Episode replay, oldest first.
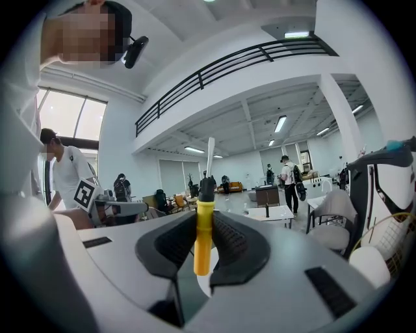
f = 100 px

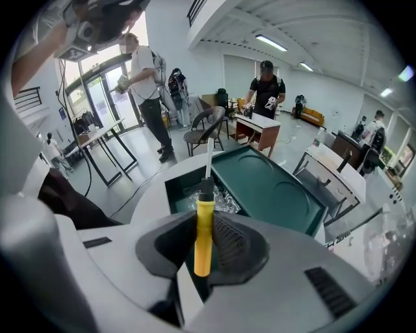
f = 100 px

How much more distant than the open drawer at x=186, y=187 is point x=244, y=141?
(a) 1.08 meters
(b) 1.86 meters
b
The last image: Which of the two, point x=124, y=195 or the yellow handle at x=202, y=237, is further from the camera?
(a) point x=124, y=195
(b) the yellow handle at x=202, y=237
a
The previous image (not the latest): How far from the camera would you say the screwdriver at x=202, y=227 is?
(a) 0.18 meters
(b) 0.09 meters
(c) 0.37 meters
b
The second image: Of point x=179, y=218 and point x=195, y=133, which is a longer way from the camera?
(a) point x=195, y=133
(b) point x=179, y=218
a
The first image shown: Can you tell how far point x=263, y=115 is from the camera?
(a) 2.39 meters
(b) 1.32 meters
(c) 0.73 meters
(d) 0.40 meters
a
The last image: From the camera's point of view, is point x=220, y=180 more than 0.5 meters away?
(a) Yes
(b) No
b
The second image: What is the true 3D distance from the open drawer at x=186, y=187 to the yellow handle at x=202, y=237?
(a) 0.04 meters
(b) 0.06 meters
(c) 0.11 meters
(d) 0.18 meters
d
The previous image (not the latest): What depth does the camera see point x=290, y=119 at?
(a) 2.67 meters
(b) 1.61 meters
a
